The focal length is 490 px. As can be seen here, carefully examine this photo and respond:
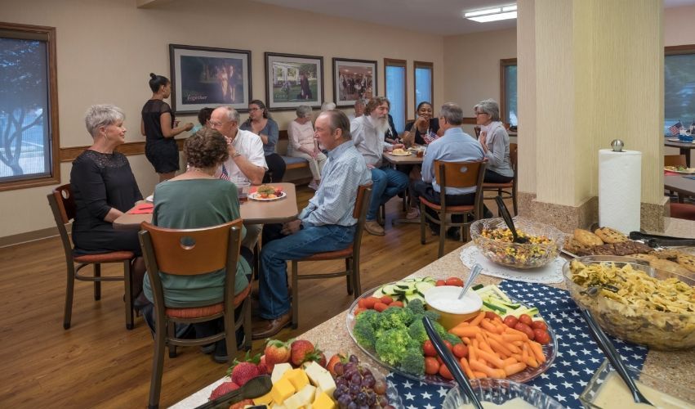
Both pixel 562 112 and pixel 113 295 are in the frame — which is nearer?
pixel 562 112

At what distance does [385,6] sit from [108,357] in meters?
6.18

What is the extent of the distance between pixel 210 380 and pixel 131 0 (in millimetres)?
4647

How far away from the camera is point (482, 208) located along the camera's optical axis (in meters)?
4.50

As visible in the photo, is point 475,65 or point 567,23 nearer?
point 567,23

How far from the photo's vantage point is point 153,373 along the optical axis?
6.88 ft

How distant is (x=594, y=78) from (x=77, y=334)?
3010 millimetres

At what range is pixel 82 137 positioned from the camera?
5.15 m

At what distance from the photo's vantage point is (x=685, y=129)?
24.9ft

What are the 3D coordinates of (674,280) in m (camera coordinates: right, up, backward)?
(0.79, -0.18, -1.18)

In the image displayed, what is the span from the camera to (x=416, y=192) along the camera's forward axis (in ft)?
15.8

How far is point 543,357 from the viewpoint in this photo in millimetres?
943

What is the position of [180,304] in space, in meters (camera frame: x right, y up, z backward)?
(-0.72, -0.43, -2.12)

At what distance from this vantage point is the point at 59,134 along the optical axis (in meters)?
4.96

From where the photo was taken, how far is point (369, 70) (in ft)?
28.1

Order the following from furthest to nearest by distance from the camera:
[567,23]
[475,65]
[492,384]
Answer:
[475,65], [567,23], [492,384]

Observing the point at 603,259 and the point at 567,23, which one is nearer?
the point at 603,259

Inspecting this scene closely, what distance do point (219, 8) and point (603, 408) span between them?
6.49m

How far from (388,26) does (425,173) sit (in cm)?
544

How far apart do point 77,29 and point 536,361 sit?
18.1 feet

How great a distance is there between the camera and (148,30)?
18.3 ft

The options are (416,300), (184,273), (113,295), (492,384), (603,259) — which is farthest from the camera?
(113,295)

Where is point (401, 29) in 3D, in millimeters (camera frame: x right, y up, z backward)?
(1019, 3296, -9250)
